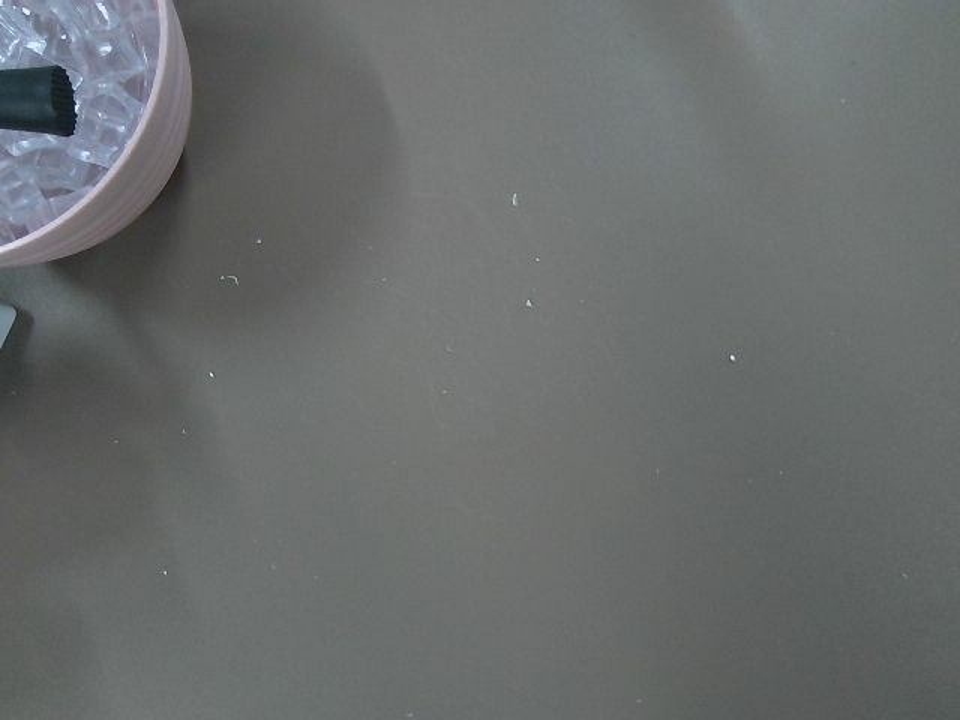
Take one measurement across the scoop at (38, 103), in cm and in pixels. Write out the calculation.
Real size ≈ 2.8 cm
Edge pixels: (38, 68), (38, 131)
Size in the image = 131 - 68 = 63 px
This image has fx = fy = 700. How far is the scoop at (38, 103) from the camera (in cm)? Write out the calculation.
Distance from the camera = focal length · real size / size in the image = 700 · 2.8 / 63 = 31.1 cm
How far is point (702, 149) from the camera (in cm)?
39.0
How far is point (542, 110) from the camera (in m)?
0.396
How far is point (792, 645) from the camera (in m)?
0.363
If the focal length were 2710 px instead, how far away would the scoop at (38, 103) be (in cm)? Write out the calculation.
Distance from the camera = focal length · real size / size in the image = 2710 · 2.8 / 63 = 120.4 cm
